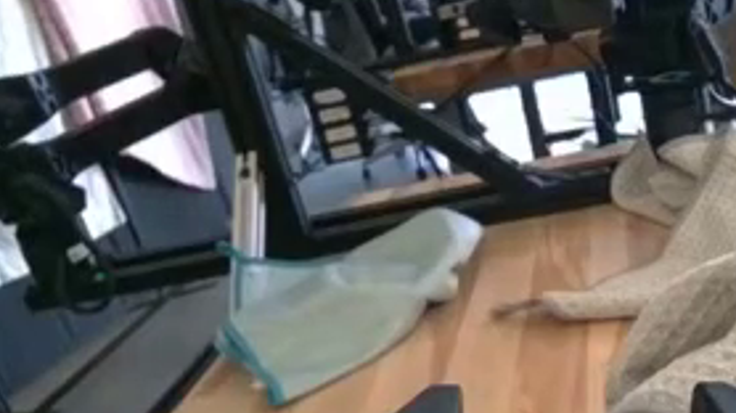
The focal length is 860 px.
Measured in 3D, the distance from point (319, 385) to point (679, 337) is 288 mm.
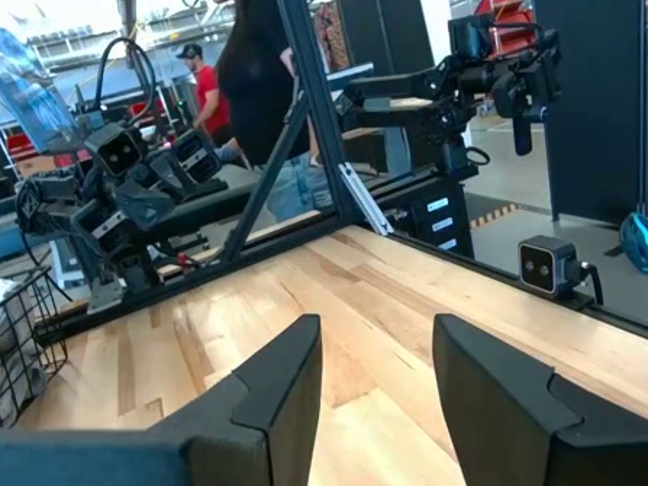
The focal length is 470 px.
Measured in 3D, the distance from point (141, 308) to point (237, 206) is 433 mm.
